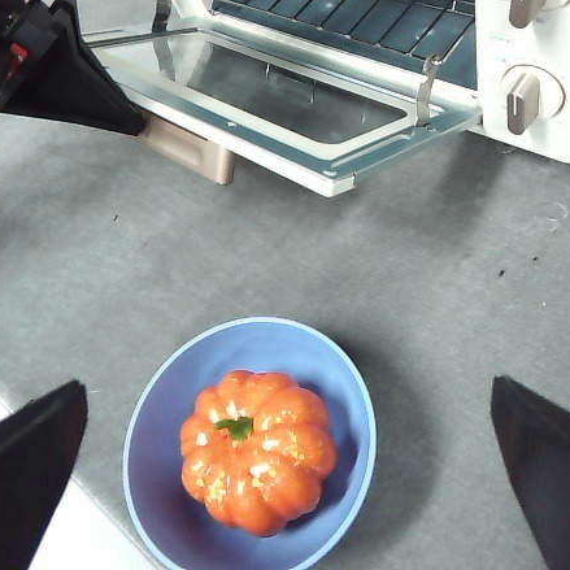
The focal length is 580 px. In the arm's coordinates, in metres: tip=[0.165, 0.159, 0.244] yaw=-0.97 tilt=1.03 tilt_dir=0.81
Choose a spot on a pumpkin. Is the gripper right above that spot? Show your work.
Pumpkin: at (253, 451)
Where the gripper would land: (427, 563)
Error right in the picture ≈ -0.071 m
Error up in the picture ≈ 0.043 m
Picture right, in the arm's axes = (cos(yaw), sin(yaw)) = (cos(-0.97), sin(-0.97)) = (0.565, -0.825)
Picture up, in the arm's axes = (-sin(yaw), cos(yaw)) = (0.825, 0.565)
Move = error right · picture right + error up · picture up = -0.071 · (0.565, -0.825) + 0.043 · (0.825, 0.565) = (-0.005, 0.083) m
Target = tip + move = (0.165, 0.159) + (-0.005, 0.083) = (0.160, 0.242) m
Length of the move = √((-0.005)² + 0.083²) = 0.083 m
Lined up (within 0.02 m)? 0.083 ≥ 0.02, so no
